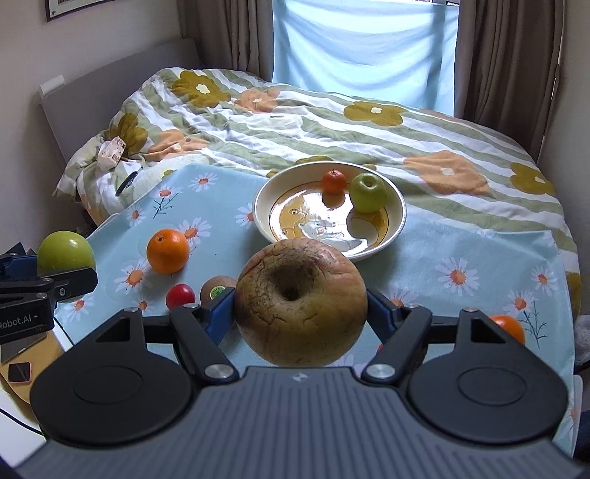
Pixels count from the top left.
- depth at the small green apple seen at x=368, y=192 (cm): 33.7
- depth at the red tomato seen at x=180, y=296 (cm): 26.7
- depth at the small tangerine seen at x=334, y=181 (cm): 39.0
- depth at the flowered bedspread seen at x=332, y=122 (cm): 102.0
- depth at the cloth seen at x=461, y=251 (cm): 31.6
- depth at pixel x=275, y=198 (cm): 39.1
